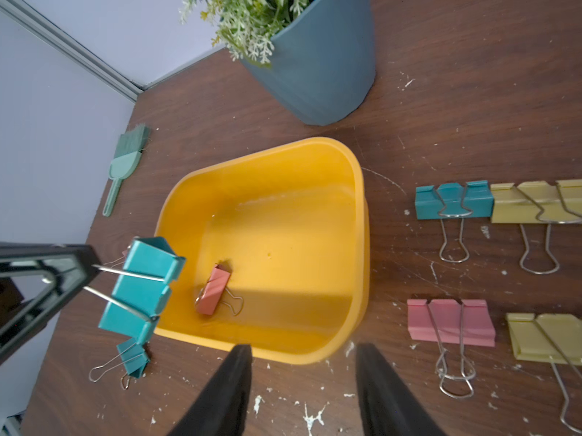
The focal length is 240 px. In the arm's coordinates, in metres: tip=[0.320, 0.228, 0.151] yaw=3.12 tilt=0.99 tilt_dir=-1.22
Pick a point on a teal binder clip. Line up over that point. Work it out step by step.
Teal binder clip: at (142, 287)
Spot straight below the gripper: (374, 350)
Error right in the picture ≈ -0.087 m
Error up in the picture ≈ 0.030 m
Picture right, in the arm's axes = (cos(yaw), sin(yaw)) = (cos(3.12), sin(3.12)) = (-1.000, 0.022)
Picture up, in the arm's axes = (-sin(yaw), cos(yaw)) = (-0.022, -1.000)
Move = error right · picture right + error up · picture up = -0.087 · (-1.000, 0.022) + 0.030 · (-0.022, -1.000) = (0.086, -0.032) m
Target = tip + move = (0.320, 0.228) + (0.086, -0.032) = (0.406, 0.196) m
Distance to move = √(0.086² + (-0.032)²) = 0.092 m
Lined up before moving (within 0.02 m)? 0.092 ≥ 0.02, so no
